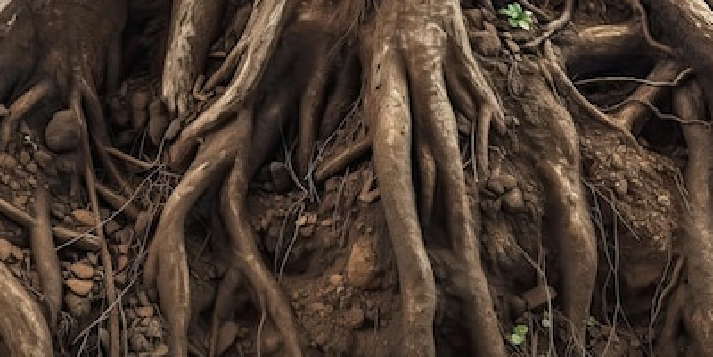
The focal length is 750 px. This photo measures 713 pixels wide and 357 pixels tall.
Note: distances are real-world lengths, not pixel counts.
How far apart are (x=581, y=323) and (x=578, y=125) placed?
94cm

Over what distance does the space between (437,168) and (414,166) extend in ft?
0.33

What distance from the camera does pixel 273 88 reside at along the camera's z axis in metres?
3.54

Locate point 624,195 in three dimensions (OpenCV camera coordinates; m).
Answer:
(1.19, 0.07, 3.47)

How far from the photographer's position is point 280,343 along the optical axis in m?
3.09

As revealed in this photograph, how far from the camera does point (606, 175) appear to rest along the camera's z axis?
3.50 meters

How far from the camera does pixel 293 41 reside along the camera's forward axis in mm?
3524

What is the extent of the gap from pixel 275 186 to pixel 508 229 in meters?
1.06

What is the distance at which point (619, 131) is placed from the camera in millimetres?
3605

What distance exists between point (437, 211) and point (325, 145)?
616mm

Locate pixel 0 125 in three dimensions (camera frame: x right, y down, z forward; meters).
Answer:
(-1.60, -0.24, 3.28)

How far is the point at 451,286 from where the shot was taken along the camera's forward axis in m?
3.07

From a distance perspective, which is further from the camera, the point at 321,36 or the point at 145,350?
the point at 321,36

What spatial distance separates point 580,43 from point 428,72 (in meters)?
1.01

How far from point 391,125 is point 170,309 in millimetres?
1187

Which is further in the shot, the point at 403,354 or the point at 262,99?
the point at 262,99

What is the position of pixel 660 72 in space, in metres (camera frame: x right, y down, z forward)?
(1.48, -0.52, 3.82)

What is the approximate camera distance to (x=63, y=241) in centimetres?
317

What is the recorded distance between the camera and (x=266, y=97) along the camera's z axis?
352 cm

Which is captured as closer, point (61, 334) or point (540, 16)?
point (61, 334)

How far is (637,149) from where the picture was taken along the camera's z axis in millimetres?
3594
